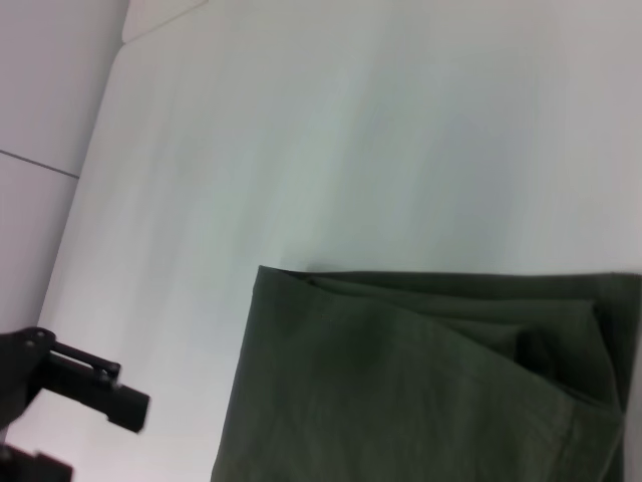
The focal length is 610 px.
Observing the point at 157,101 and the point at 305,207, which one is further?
the point at 157,101

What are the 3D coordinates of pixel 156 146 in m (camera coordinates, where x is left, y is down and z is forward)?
(0.194, -0.112, 0.699)

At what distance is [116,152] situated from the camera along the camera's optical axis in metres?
0.80

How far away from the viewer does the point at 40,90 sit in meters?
0.87

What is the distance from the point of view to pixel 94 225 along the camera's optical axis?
79.1 centimetres

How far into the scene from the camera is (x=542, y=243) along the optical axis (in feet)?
0.97

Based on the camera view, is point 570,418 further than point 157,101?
No

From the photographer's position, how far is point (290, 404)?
39.6cm

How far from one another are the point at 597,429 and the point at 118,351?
50.9 centimetres

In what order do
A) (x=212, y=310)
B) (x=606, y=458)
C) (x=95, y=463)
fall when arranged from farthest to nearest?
(x=95, y=463) > (x=212, y=310) > (x=606, y=458)

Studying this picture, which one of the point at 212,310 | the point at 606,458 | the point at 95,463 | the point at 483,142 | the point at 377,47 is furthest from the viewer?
the point at 95,463

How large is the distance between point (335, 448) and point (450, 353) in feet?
0.32

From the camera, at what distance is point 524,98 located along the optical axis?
0.32 m

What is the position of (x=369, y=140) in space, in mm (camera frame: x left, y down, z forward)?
(-29, -69, 406)

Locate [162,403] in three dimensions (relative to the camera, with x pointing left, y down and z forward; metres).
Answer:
(0.145, 0.141, 0.540)

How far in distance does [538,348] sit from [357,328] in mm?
120

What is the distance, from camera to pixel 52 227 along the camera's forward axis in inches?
35.19

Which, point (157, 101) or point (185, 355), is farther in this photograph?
point (157, 101)

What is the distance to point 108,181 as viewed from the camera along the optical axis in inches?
31.37

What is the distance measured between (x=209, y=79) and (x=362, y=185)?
30.9cm

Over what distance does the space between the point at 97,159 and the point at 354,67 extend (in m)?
0.53

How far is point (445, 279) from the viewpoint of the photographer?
0.33 meters

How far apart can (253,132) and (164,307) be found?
192 mm
